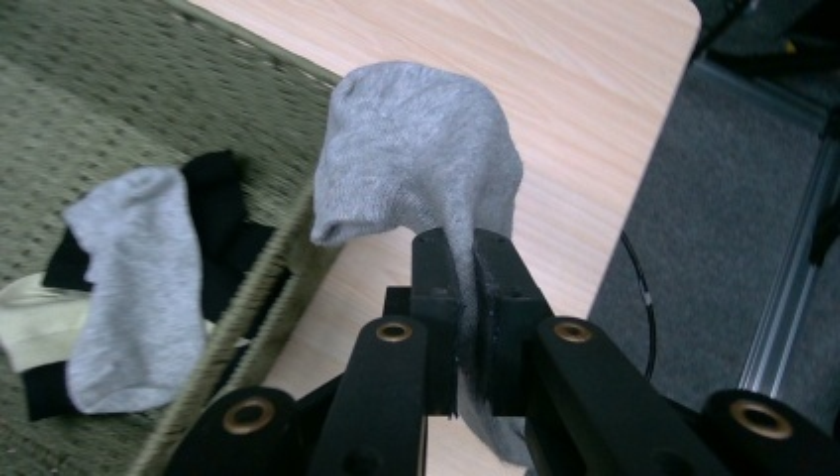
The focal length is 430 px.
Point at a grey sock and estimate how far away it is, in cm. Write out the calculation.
Position in the image: (137, 348)
Edges: (131, 171), (136, 409)
Apparent size = √((136 − 131)² + (409 − 171)²) = 238 px
Physical size ≈ 13.7 cm
Distance from the camera = focal length × physical size ÷ apparent size = 430 × 13.7 ÷ 238 = 24.8 cm
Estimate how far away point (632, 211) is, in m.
1.036
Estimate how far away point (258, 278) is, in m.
0.186
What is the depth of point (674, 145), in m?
1.081
